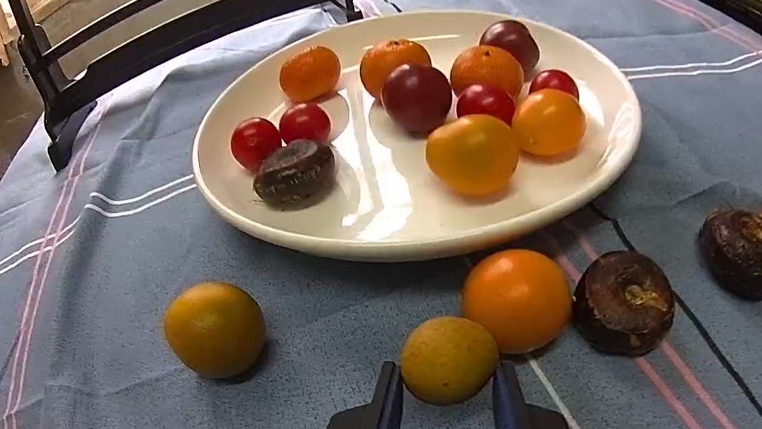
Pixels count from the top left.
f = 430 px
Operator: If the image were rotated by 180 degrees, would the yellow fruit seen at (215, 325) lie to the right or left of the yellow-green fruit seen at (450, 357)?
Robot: right
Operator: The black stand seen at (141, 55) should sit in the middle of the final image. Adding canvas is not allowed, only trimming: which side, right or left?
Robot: right
